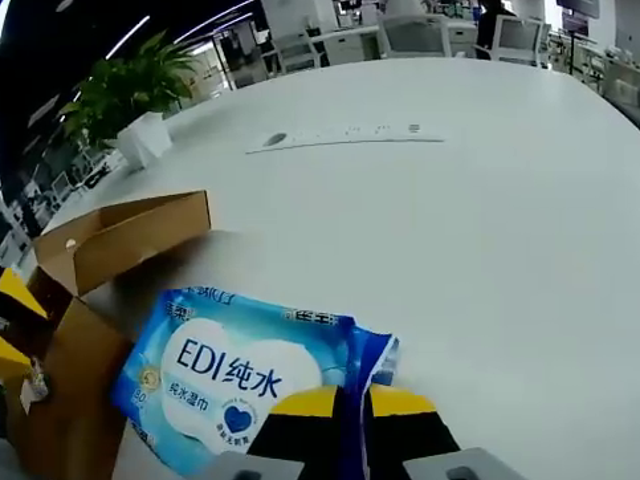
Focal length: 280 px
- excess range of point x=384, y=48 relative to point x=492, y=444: 57.7 inches
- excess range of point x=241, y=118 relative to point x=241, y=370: 18.4 inches
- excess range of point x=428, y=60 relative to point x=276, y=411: 22.2 inches
